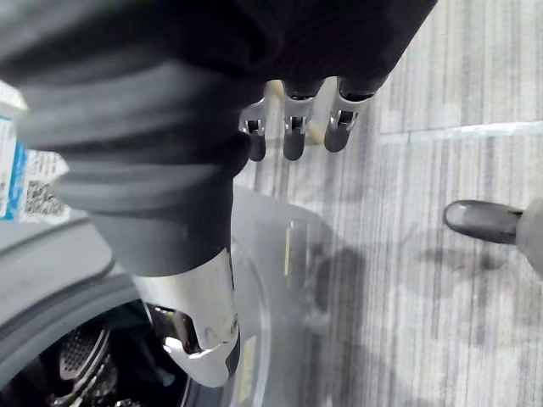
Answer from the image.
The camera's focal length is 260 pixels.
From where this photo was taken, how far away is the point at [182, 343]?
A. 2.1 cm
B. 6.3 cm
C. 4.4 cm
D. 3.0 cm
B. 6.3 cm
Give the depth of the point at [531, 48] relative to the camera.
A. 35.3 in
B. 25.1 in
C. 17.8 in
C. 17.8 in
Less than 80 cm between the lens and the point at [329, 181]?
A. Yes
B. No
A. Yes
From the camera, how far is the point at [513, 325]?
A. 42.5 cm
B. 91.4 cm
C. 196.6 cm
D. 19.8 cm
A. 42.5 cm
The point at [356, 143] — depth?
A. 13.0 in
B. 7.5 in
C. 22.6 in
C. 22.6 in
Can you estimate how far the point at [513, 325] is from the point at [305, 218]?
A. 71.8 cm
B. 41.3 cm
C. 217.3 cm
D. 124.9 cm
B. 41.3 cm
